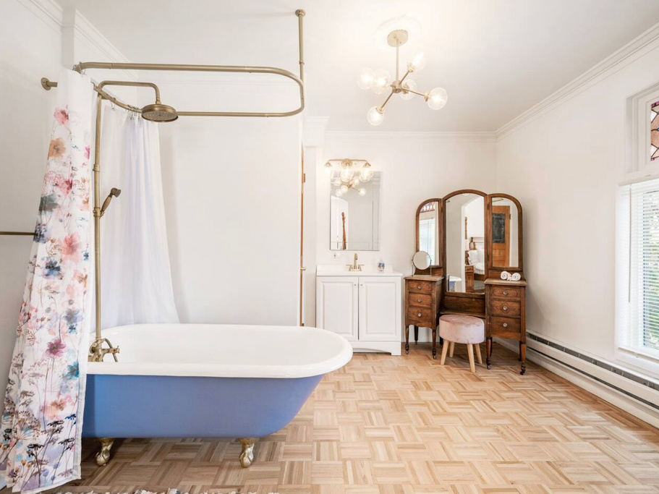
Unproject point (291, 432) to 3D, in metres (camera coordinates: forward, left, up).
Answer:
(2.04, 0.24, -1.18)

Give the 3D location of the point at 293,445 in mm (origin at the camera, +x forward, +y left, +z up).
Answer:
(1911, 213, -1177)

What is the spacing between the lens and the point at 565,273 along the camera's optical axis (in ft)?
9.58

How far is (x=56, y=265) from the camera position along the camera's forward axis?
150cm

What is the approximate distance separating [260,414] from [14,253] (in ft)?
4.91

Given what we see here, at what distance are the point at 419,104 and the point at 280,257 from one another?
6.74 ft

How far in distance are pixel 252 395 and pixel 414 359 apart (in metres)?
2.26

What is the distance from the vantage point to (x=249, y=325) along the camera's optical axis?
241 centimetres

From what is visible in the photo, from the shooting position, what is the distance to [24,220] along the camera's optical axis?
5.56 ft

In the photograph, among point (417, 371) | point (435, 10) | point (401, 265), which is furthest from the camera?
point (401, 265)

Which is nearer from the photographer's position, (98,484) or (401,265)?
(98,484)

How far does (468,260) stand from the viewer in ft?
11.9

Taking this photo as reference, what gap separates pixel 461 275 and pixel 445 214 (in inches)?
28.5

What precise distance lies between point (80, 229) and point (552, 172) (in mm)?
3713

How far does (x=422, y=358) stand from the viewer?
3439 mm

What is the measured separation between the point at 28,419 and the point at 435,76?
3257 millimetres

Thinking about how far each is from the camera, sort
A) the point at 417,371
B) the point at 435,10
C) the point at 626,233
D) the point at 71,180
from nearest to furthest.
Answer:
1. the point at 71,180
2. the point at 435,10
3. the point at 626,233
4. the point at 417,371

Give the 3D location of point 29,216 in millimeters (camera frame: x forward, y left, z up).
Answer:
(1722, 1594, 161)

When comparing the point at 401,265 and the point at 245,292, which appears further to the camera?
the point at 401,265

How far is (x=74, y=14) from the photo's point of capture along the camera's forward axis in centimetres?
189

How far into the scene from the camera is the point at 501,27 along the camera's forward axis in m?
1.99

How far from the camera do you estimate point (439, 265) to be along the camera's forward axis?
3745 millimetres

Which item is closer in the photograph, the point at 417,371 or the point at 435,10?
the point at 435,10
